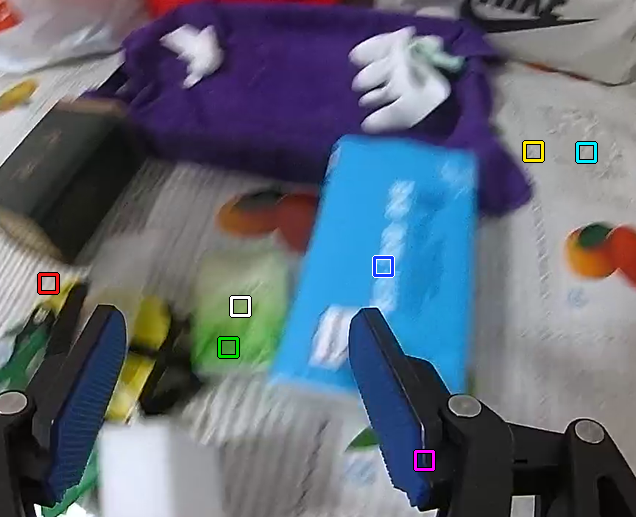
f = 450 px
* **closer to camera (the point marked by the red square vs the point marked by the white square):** point marked by the white square
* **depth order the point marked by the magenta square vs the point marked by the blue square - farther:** point marked by the blue square
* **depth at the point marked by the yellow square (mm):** 332
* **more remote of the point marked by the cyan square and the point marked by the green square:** point marked by the cyan square
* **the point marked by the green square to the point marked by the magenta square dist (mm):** 181
